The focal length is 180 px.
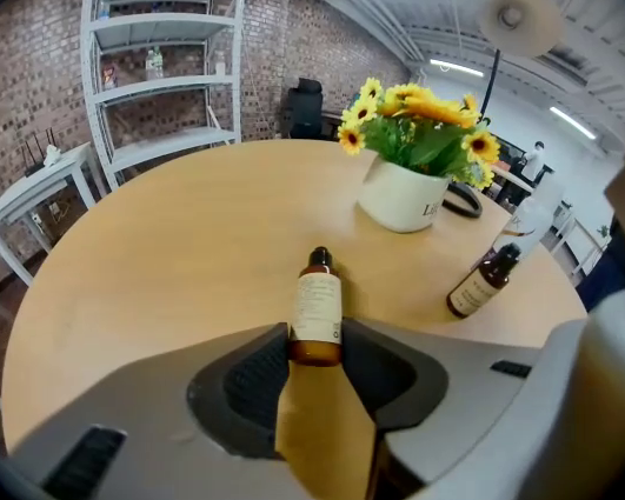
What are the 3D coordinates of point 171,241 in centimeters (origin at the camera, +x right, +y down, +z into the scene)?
(-15.5, -0.6, 16.4)

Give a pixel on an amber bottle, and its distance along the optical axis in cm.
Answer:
(317, 310), 10.5 cm

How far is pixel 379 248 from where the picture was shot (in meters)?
0.196

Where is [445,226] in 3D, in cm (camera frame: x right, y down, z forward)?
(21.7, -3.4, 24.9)

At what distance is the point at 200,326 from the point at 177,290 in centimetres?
4.3

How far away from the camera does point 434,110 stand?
124mm

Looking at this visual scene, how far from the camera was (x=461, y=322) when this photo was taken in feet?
0.451

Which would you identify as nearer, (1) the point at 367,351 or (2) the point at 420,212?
(1) the point at 367,351

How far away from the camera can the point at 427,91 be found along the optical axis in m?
0.134

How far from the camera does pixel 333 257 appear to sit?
180 millimetres

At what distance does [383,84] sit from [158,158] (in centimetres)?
450.8

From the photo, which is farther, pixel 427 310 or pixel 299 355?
pixel 427 310

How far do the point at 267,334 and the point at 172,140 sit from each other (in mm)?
1586

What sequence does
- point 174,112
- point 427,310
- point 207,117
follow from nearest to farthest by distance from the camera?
point 427,310
point 174,112
point 207,117

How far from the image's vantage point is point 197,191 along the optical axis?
23.9cm

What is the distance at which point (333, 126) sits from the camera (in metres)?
1.962

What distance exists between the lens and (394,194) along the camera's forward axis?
0.196 metres

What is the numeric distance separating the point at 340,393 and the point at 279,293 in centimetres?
8.6
